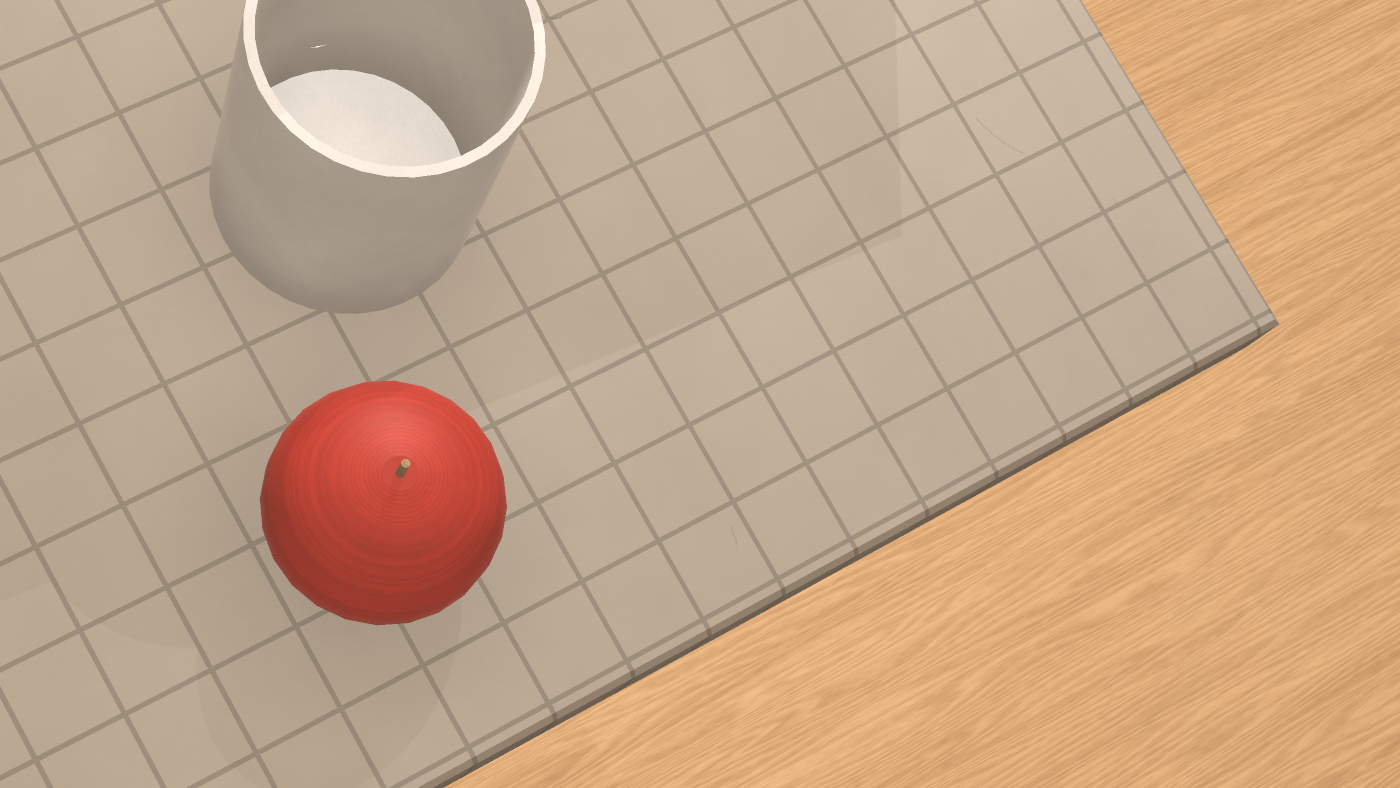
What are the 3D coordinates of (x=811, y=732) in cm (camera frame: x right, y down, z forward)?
(6.1, 18.5, 147.0)

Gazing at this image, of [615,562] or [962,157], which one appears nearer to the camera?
[615,562]

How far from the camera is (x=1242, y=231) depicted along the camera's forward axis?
1630mm

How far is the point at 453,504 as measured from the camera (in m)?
0.734

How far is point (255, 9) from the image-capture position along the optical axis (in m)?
0.705

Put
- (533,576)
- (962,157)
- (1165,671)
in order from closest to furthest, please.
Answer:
(533,576) < (962,157) < (1165,671)

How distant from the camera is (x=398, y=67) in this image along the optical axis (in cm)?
81.7

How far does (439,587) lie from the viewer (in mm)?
740

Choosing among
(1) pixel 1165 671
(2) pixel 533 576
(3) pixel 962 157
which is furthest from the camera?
(1) pixel 1165 671

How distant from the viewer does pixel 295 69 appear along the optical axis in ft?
2.671

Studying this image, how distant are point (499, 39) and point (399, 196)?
2.62 inches

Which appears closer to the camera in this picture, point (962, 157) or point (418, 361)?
point (418, 361)

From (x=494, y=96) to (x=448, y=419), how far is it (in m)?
0.098

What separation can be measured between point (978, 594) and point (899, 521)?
0.697 metres

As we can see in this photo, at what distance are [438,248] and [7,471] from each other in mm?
138

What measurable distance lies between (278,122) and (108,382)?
0.123m

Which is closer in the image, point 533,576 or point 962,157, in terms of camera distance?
point 533,576

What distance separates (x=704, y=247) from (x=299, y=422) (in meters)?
0.157

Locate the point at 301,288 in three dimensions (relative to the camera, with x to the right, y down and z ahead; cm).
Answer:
(-11.7, -3.1, 79.0)

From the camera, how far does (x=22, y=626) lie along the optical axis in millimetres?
756

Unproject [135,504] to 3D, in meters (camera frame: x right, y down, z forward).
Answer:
(-0.162, 0.032, 0.774)

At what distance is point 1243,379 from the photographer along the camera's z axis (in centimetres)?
160.0

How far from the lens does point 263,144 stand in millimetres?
720
